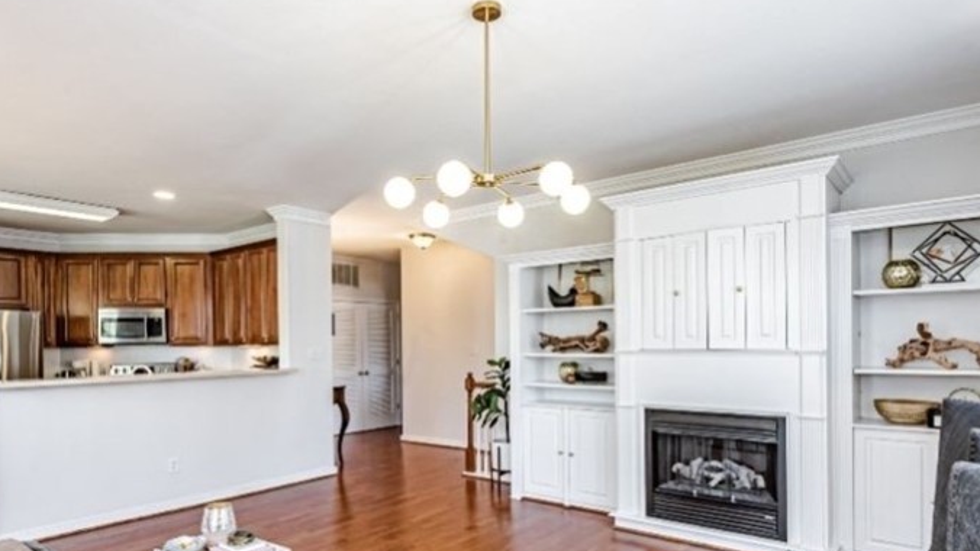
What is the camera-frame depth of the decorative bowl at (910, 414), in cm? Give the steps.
Opposite edges: (874, 408), (940, 410)
True span parallel to the image plane ≈ 38.0 cm
Span in the image = √((940 - 874)² + (410 - 408)²) = 66 px
Focal length ≈ 630 px
Distance = focal length · true span / span in the image = 630 · 38.0 / 66 = 362.7 cm
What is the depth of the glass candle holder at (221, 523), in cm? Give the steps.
Opposite edges: (219, 501), (218, 543)
True span parallel to the image plane ≈ 15.2 cm
Span in the image = √((219 - 218)² + (543 - 501)²) = 42 px
Distance = focal length · true span / span in the image = 630 · 15.2 / 42 = 228.0 cm
